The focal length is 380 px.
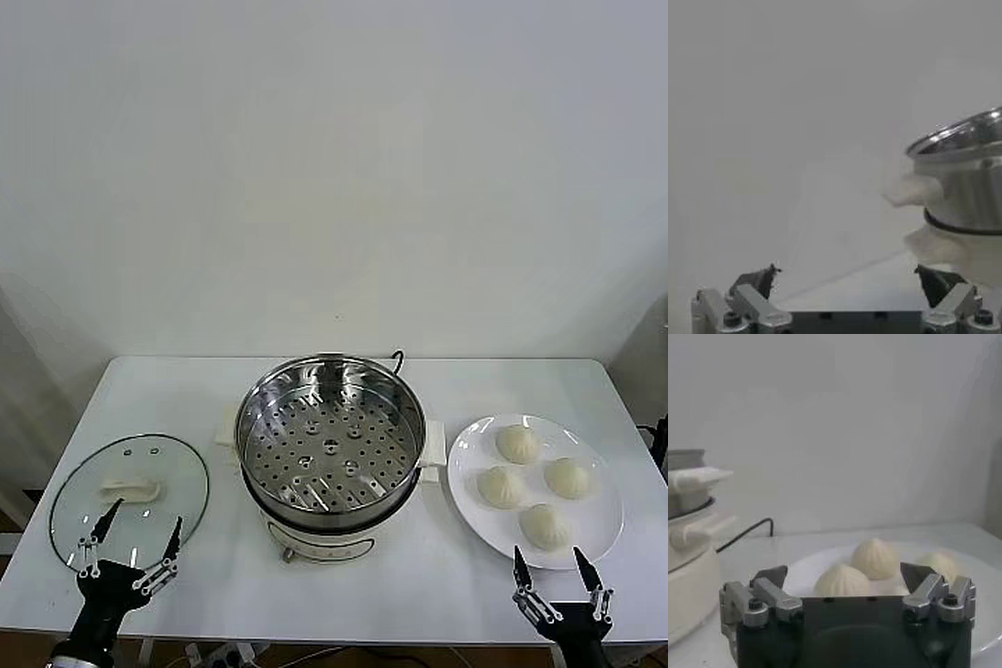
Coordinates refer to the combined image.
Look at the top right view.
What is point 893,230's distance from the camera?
2.333 feet

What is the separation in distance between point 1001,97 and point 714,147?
53.5 cm

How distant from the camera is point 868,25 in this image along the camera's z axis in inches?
25.73

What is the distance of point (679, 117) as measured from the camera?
620 mm

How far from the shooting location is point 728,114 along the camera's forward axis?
24.86 inches

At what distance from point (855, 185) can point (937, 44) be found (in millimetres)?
295

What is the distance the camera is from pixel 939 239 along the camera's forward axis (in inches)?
13.86

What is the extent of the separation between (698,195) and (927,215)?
0.417m

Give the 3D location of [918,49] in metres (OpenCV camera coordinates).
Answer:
(0.147, -0.207, 0.691)

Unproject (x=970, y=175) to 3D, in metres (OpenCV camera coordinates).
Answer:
(0.105, 0.007, 0.298)

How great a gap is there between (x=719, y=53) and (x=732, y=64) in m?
0.025

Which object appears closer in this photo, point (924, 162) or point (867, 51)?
point (924, 162)

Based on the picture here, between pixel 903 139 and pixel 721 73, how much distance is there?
1.075 feet

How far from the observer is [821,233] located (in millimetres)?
687

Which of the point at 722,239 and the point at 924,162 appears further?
the point at 722,239

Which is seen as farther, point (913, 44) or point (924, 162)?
point (913, 44)

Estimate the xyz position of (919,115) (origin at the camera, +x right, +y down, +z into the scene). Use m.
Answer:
(0.151, -0.093, 0.698)

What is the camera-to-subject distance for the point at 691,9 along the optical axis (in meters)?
0.603

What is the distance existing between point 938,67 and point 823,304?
1.547ft

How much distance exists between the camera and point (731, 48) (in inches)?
24.39

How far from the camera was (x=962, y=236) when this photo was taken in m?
0.323
